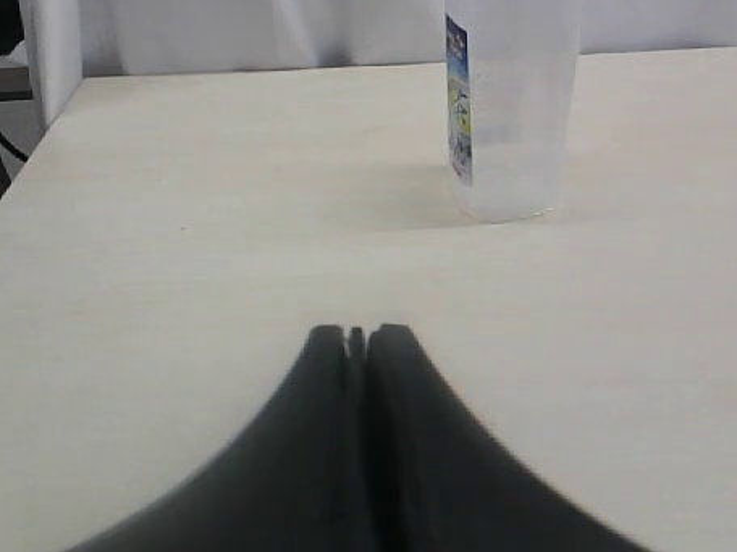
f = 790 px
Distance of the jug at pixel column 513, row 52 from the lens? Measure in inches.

16.0

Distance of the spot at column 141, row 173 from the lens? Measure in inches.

21.4

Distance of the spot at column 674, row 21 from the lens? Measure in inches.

25.6

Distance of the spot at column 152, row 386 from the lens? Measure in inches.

15.1

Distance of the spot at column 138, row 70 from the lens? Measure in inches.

26.4

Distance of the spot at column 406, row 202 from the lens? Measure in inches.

19.5

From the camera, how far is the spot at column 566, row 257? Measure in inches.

17.5

